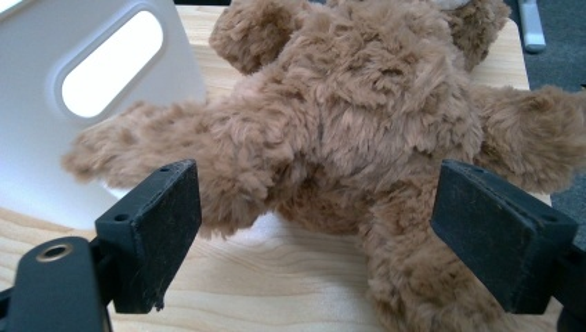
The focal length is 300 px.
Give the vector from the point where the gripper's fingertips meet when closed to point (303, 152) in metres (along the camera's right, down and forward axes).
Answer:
(-0.004, -0.012, 0.021)

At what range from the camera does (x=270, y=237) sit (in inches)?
8.27

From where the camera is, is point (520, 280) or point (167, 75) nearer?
point (520, 280)

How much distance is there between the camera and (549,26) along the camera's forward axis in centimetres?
135.0

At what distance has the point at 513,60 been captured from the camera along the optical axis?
0.944ft

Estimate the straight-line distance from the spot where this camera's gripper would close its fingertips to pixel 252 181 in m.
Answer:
0.02

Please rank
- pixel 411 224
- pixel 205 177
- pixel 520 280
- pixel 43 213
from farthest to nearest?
1. pixel 43 213
2. pixel 411 224
3. pixel 205 177
4. pixel 520 280

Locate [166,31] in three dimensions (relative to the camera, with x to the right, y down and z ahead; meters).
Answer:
(-0.089, -0.096, 0.212)

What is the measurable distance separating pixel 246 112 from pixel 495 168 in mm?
154

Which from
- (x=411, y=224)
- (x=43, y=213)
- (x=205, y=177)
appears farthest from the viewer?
(x=43, y=213)

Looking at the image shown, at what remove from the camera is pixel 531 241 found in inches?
2.45

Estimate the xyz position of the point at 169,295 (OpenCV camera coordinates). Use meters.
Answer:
(-0.080, 0.084, 0.195)

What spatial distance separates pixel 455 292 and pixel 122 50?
0.21 metres

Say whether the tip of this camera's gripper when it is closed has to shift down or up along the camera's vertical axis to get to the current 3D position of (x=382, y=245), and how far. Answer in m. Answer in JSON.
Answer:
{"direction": "down", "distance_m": 0.030}

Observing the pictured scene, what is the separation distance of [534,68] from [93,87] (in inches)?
60.94

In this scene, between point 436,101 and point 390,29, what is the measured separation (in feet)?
0.14

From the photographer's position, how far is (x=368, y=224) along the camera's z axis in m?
0.15

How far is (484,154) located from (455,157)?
52 mm

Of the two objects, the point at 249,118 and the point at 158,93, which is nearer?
the point at 249,118

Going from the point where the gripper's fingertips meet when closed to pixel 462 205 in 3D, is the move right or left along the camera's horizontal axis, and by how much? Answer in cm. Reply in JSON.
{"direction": "right", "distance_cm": 3.8}

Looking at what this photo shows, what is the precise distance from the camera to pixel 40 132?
0.489ft

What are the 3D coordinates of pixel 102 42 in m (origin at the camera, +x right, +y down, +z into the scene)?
(-0.107, -0.070, 0.168)

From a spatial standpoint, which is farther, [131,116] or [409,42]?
[409,42]

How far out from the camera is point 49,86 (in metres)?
0.14

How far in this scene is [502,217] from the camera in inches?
2.73

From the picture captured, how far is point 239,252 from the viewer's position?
0.676 feet

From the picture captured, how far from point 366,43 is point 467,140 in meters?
0.07
